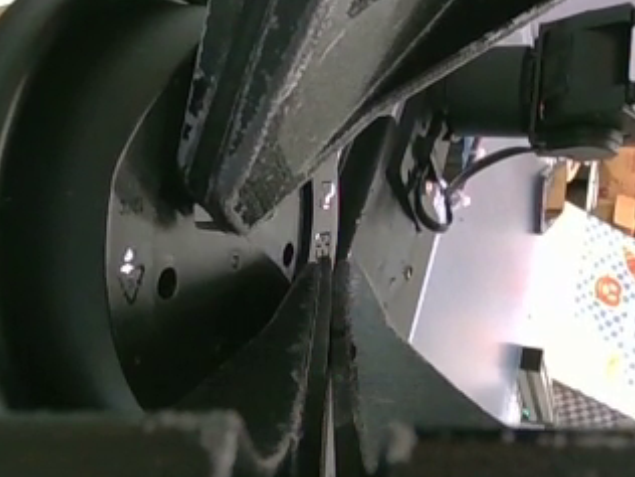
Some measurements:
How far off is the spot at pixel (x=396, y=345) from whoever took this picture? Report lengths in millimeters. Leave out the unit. 103
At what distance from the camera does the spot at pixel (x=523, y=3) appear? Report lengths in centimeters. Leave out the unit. 12.4
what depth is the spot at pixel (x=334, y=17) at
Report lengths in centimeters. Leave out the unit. 10.0
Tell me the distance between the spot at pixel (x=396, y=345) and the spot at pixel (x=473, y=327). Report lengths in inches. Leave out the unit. 24.2
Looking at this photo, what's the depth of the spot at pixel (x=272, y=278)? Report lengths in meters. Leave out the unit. 0.142
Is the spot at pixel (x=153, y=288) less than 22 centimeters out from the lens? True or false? True
